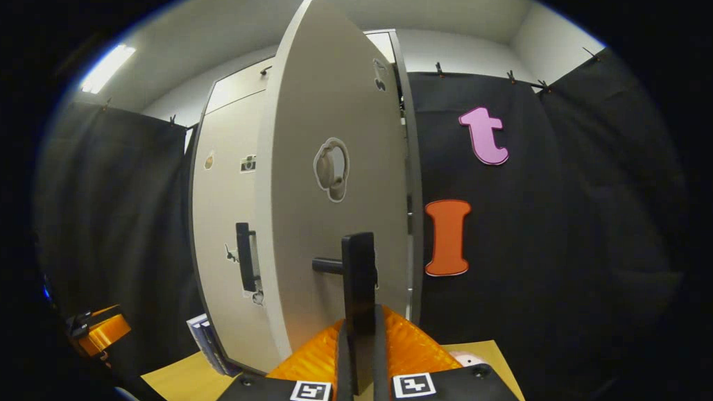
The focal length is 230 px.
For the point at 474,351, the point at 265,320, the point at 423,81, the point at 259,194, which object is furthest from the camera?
the point at 423,81

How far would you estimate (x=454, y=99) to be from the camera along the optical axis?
15.11 inches

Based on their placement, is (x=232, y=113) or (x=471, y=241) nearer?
(x=232, y=113)

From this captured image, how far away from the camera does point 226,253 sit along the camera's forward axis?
7.87 inches

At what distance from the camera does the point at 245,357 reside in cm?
19.4

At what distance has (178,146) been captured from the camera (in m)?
0.620

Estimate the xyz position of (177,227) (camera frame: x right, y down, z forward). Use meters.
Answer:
(-0.663, 0.087, 0.618)

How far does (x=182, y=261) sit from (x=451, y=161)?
3.023ft

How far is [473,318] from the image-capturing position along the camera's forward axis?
0.326 meters

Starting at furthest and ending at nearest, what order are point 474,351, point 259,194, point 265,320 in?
point 474,351, point 265,320, point 259,194

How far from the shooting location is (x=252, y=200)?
0.633 feet

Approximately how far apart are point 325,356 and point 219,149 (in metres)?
0.250

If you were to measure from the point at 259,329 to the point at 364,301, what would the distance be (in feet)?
0.570

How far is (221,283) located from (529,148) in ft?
1.834

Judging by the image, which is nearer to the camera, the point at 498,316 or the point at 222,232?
the point at 222,232

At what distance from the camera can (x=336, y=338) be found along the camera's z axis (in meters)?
0.092

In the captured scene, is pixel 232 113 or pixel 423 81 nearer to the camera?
pixel 232 113

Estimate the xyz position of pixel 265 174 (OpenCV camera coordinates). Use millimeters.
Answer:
(-41, -14, 96)

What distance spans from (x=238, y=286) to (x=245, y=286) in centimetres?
3.2

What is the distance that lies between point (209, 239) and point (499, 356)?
51.4 centimetres

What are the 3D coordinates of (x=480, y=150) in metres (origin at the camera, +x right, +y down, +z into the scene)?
(0.226, -0.109, 0.354)

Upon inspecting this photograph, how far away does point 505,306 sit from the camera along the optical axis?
0.311 metres

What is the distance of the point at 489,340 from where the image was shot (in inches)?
12.19
